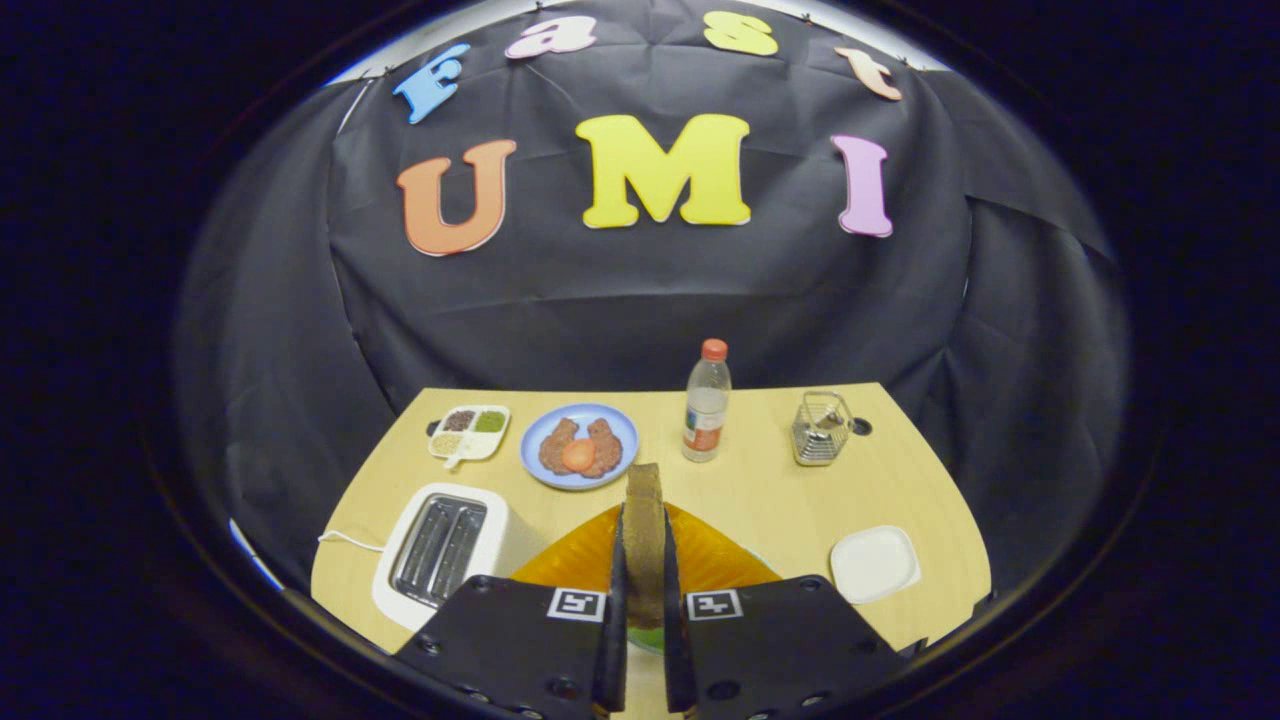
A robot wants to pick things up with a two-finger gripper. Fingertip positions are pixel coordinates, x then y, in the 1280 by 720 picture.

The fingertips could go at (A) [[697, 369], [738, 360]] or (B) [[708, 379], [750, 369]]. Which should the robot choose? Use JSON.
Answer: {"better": "A", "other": "misses"}

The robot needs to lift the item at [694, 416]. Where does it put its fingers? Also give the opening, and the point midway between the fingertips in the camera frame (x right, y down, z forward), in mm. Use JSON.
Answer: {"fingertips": [[686, 360], [738, 361]], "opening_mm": 70, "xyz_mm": [83, -8, 420]}

